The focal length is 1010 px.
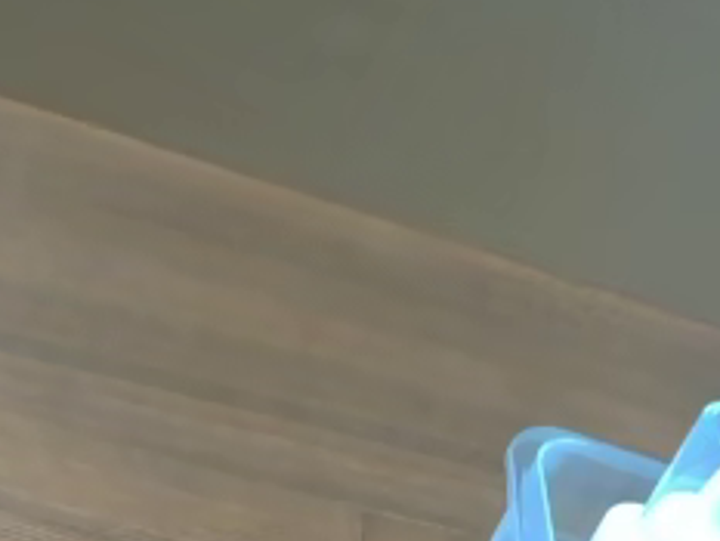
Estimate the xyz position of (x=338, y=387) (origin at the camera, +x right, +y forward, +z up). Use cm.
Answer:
(-1.1, 45.4, -5.3)

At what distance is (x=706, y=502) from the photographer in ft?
0.759

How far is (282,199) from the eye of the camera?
598 mm

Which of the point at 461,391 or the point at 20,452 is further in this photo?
the point at 461,391

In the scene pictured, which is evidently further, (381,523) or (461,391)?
(461,391)

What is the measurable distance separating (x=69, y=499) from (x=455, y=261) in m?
0.328

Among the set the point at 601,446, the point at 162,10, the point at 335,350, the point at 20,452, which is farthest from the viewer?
the point at 162,10

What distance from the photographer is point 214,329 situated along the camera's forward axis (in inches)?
17.97

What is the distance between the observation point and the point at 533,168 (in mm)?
607

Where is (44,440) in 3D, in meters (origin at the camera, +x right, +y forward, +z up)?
(-0.114, 0.355, -0.062)

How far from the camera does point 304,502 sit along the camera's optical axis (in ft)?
1.241

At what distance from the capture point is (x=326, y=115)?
58.9 cm

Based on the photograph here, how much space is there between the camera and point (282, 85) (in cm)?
58.0

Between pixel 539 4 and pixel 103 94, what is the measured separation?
0.826ft

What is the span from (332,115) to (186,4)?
10.4 centimetres

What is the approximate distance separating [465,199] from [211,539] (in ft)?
1.071

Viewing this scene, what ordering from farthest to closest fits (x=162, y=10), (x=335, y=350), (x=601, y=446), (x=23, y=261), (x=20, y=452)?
(x=162, y=10), (x=335, y=350), (x=23, y=261), (x=20, y=452), (x=601, y=446)

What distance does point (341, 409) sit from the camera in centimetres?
44.0

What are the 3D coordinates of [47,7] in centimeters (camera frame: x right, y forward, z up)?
(-17.6, 55.5, 14.8)

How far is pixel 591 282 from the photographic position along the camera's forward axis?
25.52 inches

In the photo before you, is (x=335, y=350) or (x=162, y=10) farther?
(x=162, y=10)

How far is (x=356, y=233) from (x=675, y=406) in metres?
0.202

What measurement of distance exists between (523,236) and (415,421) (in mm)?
214
